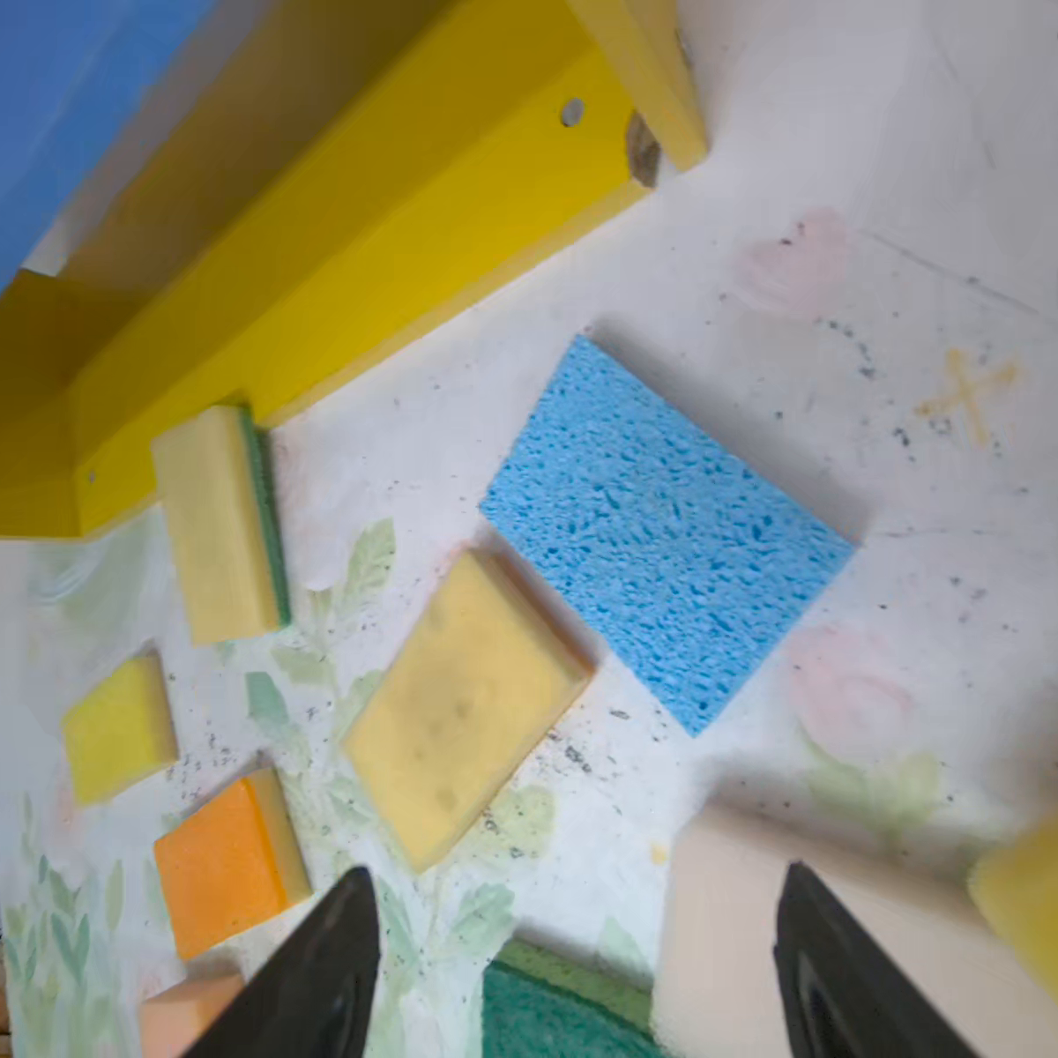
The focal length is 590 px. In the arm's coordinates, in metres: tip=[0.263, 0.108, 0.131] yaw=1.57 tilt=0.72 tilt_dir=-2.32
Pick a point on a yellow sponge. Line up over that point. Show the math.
Yellow sponge: pixel (482, 681)
Where the gripper would land: (767, 717)
Error right in the picture ≈ -0.106 m
Error up in the picture ≈ 0.005 m
Picture right, in the arm's axes = (cos(yaw), sin(yaw)) = (cos(1.57), sin(1.57)) = (0.001, 1.000)
Picture up, in the arm's axes = (-sin(yaw), cos(yaw)) = (-1.000, 0.001)
Move = error right * picture right + error up * picture up = -0.106 * (0.001, 1.000) + 0.005 * (-1.000, 0.001) = (-0.005, -0.106) m
New position = tip + move = (0.263, 0.108) + (-0.005, -0.106) = (0.258, 0.002) m
Length of the move = sqrt((-0.005)^2 + (-0.106)^2) = 0.106 m
Lined up to begin with (within 0.02 m)? 0.106 >= 0.02, so no
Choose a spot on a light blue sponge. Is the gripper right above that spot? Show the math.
Light blue sponge: pixel (689, 560)
Where the gripper would land: (767, 717)
Error right in the picture ≈ -0.021 m
Error up in the picture ≈ 0.050 m
Picture right, in the arm's axes = (cos(yaw), sin(yaw)) = (cos(1.57), sin(1.57)) = (0.001, 1.000)
Picture up, in the arm's axes = (-sin(yaw), cos(yaw)) = (-1.000, 0.001)
Move = error right * picture right + error up * picture up = -0.021 * (0.001, 1.000) + 0.050 * (-1.000, 0.001) = (-0.050, -0.021) m
New position = tip + move = (0.263, 0.108) + (-0.050, -0.021) = (0.213, 0.087) m
Length of the move = sqrt((-0.050)^2 + (-0.021)^2) = 0.054 m
Lined up (within 0.02 m)? 0.054 >= 0.02, so no
